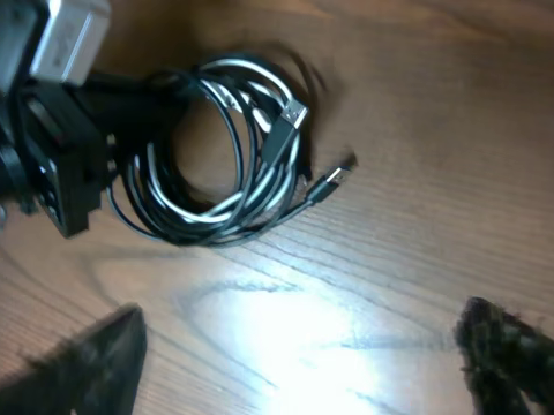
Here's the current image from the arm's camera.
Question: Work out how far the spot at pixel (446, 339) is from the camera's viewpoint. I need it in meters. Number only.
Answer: 0.228

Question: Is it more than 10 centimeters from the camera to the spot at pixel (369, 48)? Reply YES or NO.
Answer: YES

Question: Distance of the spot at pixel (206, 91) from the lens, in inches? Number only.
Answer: 9.7

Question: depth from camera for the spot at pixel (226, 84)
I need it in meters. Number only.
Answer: 0.241

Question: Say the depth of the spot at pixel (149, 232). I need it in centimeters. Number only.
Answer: 29.2

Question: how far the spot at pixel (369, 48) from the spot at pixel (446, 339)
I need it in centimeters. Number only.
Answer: 18.7

